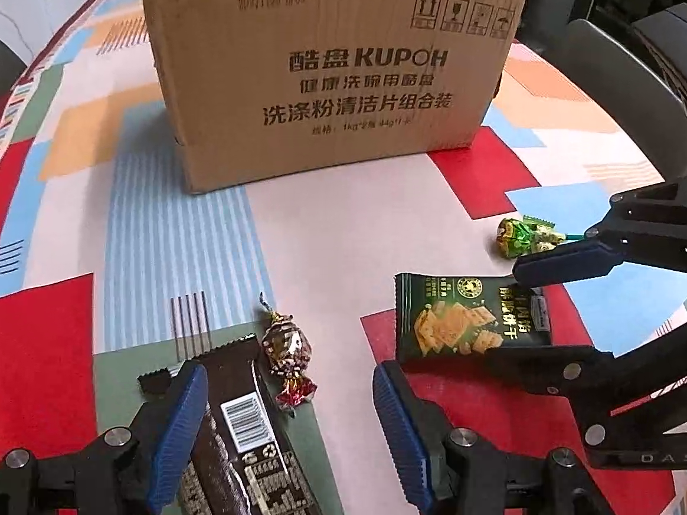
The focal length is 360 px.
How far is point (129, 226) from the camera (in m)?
0.23
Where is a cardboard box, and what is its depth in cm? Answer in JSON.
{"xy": [298, 51], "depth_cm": 16.3}
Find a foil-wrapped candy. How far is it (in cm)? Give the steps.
Location: (285, 347)
Opposite edges: (266, 356), (310, 345)
Span in pixels = √((310 − 266)² + (356 − 345)²) = 45 px
True span ≈ 2.1 cm
Distance = focal length × true span ÷ span in pixels = 360 × 2.1 ÷ 45 = 16.8 cm
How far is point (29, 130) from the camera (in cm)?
30.4
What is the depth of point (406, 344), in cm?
17.5
